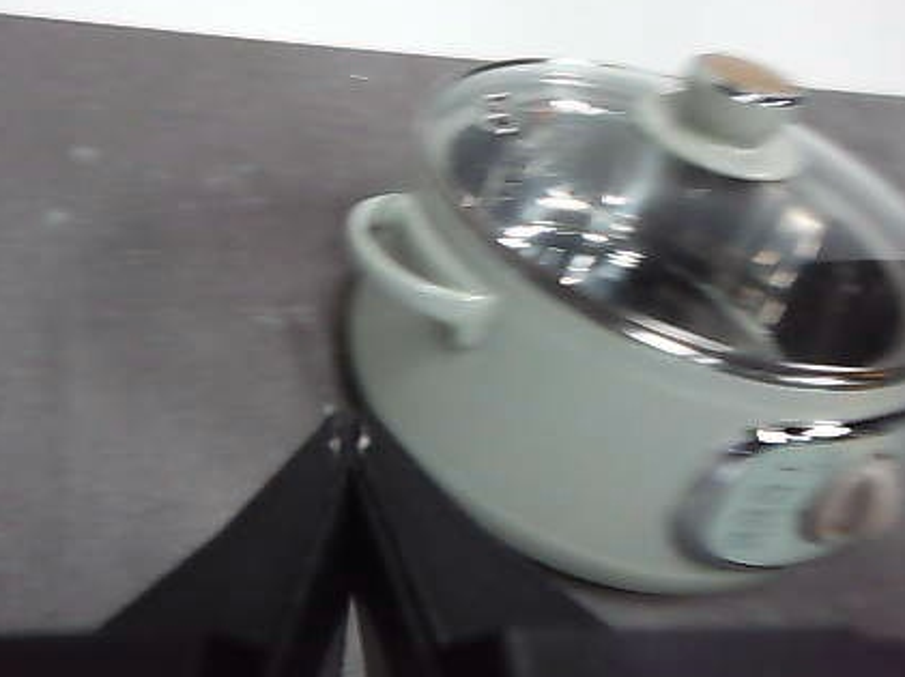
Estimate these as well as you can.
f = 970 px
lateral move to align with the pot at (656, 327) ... right 4 inches
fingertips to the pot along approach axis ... 7 inches
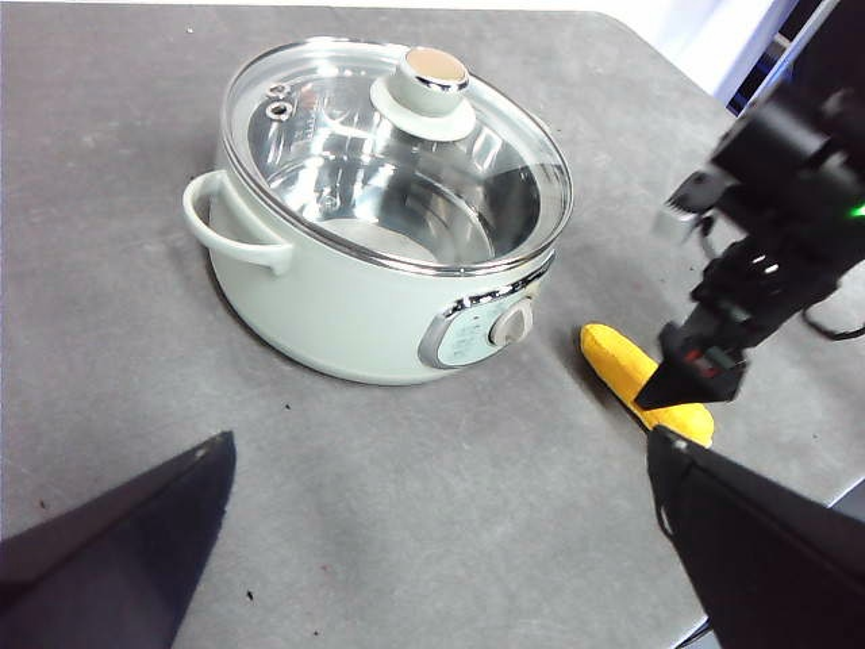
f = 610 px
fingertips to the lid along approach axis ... 16 inches
